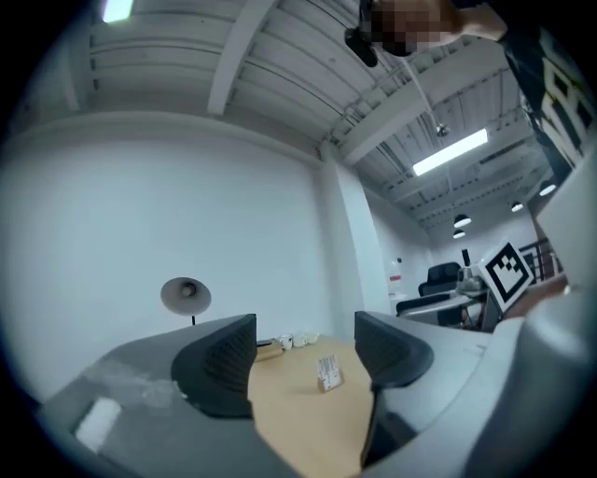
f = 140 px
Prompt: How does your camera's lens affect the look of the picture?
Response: Wide fisheye distortion with dark corners

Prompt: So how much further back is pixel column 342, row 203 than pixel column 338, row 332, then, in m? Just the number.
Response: 0.20

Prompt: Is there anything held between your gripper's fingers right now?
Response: No, they look empty

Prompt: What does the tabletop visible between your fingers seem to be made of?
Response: Light wood or wood-look laminate

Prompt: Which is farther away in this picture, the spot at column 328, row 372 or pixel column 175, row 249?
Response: pixel column 175, row 249

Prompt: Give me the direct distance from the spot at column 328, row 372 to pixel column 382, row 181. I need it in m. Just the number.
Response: 3.09

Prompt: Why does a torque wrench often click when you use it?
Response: The click tells you that the set tightening torque has been reached.

